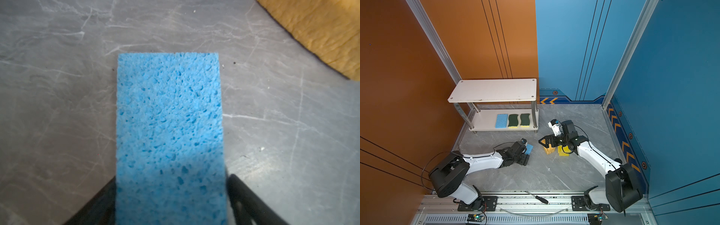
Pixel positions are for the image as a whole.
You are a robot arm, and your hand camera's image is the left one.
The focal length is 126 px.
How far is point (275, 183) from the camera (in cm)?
9.7
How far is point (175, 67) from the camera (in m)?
0.09
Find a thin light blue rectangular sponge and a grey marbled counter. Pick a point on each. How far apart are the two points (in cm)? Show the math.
Thin light blue rectangular sponge: at (169, 116), depth ≈ 8.8 cm
Grey marbled counter: at (58, 97), depth ≈ 10.6 cm
Gap in the image plane ≈ 9.5 cm
Depth gap = 10.6 - 8.8 = 1.8 cm
Total distance = sqrt(gap in the image plane^2 + depth gap^2) = sqrt(9.5^2 + 1.8^2) = 9.7 cm
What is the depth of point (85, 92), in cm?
10.6
